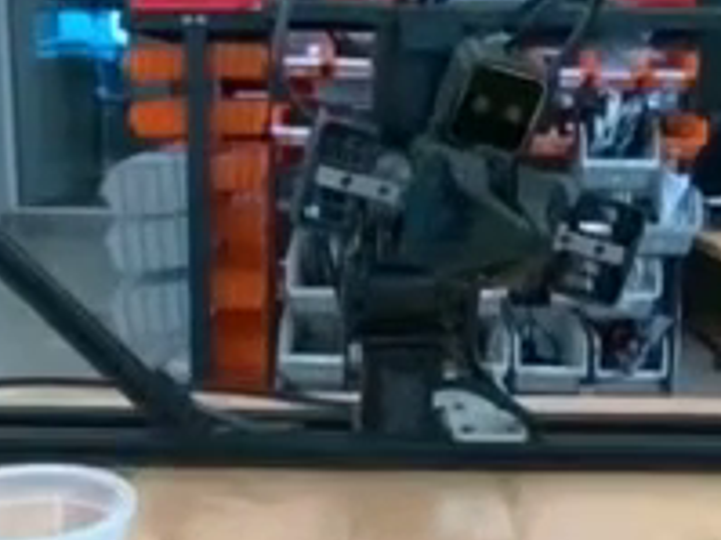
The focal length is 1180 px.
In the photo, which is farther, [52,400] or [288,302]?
[288,302]

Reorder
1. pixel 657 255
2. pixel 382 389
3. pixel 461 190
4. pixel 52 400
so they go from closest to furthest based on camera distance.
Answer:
1. pixel 461 190
2. pixel 382 389
3. pixel 52 400
4. pixel 657 255

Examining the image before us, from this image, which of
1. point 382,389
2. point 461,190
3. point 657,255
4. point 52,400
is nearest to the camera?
point 461,190

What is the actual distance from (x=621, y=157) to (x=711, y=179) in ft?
1.126

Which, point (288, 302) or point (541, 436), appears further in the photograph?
point (288, 302)

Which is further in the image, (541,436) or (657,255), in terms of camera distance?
(657,255)

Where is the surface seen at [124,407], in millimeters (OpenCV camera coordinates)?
(-164, 97, 814)

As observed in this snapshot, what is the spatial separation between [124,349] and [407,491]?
20.1cm

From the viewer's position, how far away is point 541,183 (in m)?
0.600

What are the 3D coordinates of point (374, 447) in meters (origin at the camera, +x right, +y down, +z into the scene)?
(0.009, 0.116, 0.755)

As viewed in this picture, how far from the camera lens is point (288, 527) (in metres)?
0.655

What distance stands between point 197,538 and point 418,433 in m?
0.187

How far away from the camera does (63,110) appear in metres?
5.304

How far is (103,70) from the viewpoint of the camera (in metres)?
5.298

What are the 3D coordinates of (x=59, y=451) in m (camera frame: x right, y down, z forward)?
(-0.196, 0.119, 0.756)

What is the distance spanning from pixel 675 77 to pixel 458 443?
158.1cm

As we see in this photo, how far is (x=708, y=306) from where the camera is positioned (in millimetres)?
3613

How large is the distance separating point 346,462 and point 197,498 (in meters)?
0.106

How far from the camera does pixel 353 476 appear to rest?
29.17 inches

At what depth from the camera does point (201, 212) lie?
2.534m

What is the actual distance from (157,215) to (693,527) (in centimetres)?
202.9

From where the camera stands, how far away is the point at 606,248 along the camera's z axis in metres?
0.623

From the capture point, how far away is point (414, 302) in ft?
2.471
